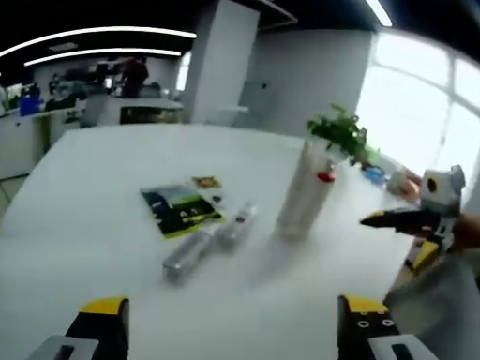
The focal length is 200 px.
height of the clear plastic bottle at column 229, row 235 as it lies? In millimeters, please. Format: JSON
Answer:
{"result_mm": 29}
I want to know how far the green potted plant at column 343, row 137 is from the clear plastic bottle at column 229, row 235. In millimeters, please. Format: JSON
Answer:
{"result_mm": 897}
